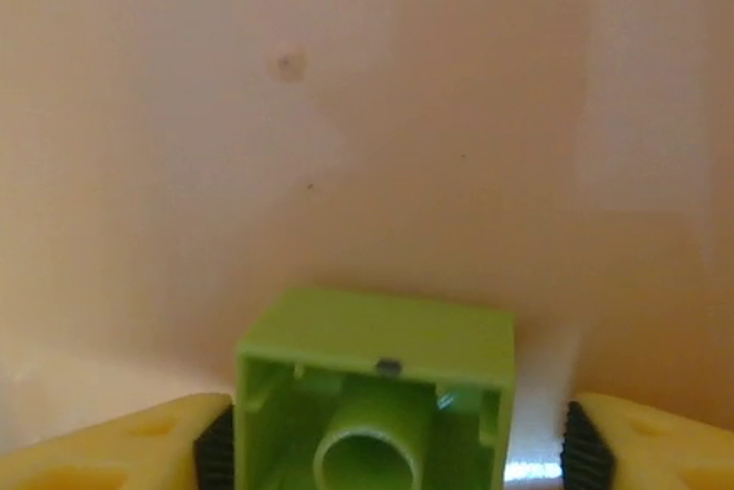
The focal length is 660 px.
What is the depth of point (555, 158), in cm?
8.7
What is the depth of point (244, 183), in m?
0.095
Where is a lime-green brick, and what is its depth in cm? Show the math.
Location: (373, 360)
Edge pixels: (228, 435), (509, 442)
Apparent span = √((509 − 228)² + (442 − 435)²) = 281 px
True span ≈ 3.4 cm
Distance from the camera = focal length × true span / apparent span = 660 × 3.4 / 281 = 8.0 cm
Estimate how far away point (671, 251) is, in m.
0.088
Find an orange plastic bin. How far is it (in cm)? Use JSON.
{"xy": [361, 34], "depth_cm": 8.8}
